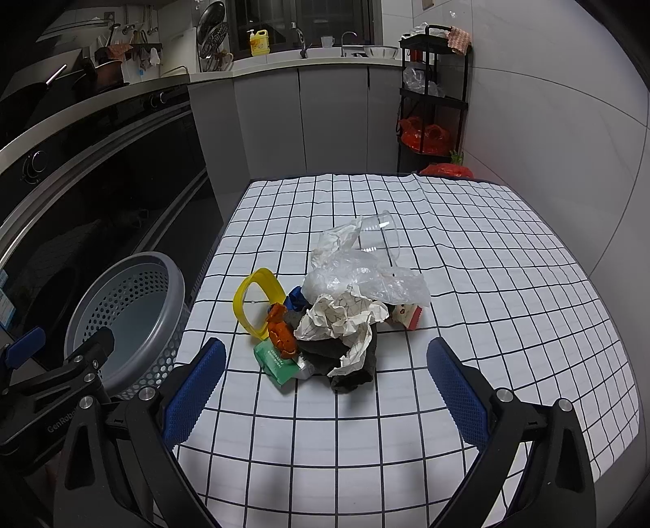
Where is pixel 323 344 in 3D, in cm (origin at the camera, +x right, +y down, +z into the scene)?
(-0.3, 5.7, 20.6)

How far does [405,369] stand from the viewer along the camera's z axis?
0.23 m

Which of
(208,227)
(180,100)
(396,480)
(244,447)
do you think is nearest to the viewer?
(396,480)

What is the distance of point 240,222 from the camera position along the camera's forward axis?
0.44 metres

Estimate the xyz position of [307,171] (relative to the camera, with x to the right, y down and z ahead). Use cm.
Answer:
(-11.2, -62.9, 138.7)

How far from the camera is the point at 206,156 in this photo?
844mm

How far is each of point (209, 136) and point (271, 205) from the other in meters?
0.70

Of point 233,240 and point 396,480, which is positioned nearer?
point 396,480

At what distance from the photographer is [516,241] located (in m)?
0.37

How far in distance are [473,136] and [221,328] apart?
108.9 cm

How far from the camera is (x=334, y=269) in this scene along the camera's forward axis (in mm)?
226

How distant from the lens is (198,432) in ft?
0.62

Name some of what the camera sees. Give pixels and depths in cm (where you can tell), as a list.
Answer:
- green packet [276, 362]: 22.4 cm
- clear cup [382, 232]
- clear plastic bag [366, 280]
- black shelf rack [435, 98]: 74.0 cm
- yellow lid [258, 301]: 30.6 cm
- checked cloth [488, 325]: 25.7 cm

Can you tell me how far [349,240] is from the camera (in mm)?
276

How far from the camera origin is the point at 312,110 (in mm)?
1116

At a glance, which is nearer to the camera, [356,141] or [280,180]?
[280,180]

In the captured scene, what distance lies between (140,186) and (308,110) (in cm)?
98.2

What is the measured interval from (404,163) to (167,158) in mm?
1198
